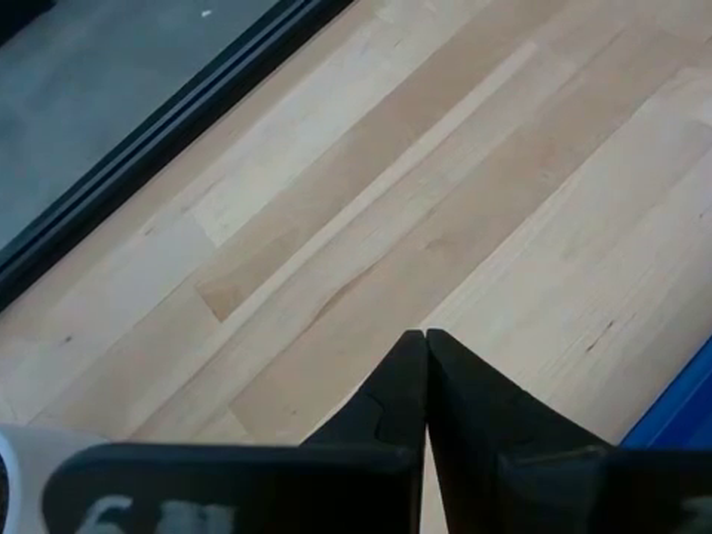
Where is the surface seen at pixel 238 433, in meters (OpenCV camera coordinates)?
(-0.069, 0.098, 0.283)

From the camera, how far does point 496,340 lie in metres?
0.262

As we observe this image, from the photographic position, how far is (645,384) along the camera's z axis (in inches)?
9.10

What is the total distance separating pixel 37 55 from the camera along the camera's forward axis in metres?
2.345

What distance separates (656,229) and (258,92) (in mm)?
308

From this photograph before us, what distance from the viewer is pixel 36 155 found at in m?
2.032

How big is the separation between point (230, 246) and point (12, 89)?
2.586 metres

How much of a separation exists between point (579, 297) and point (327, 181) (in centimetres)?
18.2

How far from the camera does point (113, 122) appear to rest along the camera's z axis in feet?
6.488

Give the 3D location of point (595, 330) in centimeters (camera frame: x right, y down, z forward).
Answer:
(12.7, 3.3, 24.9)

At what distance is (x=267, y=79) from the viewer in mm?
402

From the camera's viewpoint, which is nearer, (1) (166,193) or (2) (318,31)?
(1) (166,193)

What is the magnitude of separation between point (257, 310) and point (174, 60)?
2.074 m

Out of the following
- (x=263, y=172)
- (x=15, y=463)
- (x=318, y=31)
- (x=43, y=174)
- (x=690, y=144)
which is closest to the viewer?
(x=15, y=463)

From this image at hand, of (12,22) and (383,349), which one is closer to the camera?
(383,349)

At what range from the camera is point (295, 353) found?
11.55 inches

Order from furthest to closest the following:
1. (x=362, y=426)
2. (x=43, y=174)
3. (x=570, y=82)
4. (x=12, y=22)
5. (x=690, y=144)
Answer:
(x=12, y=22) > (x=43, y=174) > (x=570, y=82) > (x=690, y=144) > (x=362, y=426)

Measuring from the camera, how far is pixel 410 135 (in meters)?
0.337

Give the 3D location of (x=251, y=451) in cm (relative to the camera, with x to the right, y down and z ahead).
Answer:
(-0.8, 1.4, 3.7)

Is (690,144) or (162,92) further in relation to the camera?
(162,92)

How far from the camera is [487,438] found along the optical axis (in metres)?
0.059

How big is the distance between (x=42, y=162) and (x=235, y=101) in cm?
200.4

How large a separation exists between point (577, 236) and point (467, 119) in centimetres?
11.4
